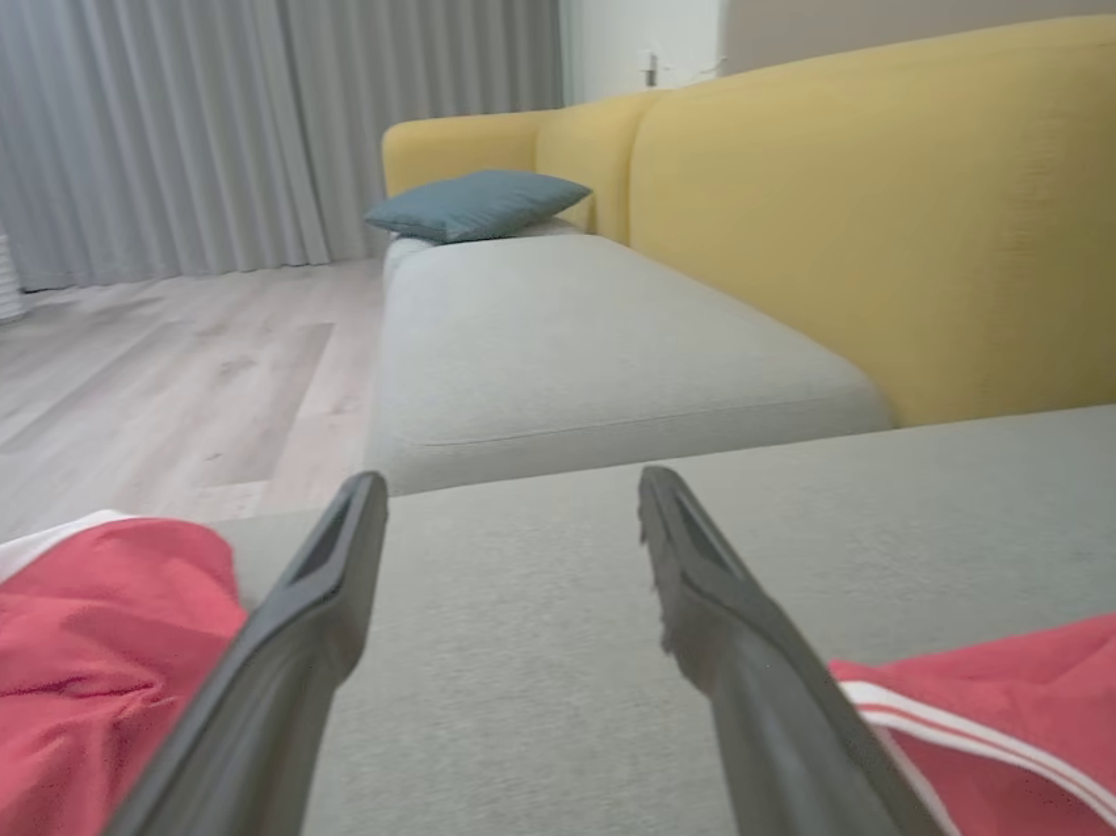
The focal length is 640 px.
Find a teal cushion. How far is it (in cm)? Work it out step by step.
Position in the image: (472, 204)
Opposite edges: (366, 219), (589, 193)
Size in pixels = √((589 − 366)² + (219 − 193)²) = 225 px
Physical size ≈ 64.2 cm
Depth = focal length × physical size ÷ size in pixels = 640 × 64.2 ÷ 225 = 182.6 cm
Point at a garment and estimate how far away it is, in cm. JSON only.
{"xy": [1112, 721], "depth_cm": 20.1}
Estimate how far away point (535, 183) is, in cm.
178.4
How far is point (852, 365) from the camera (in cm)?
73.5
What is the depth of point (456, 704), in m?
0.276
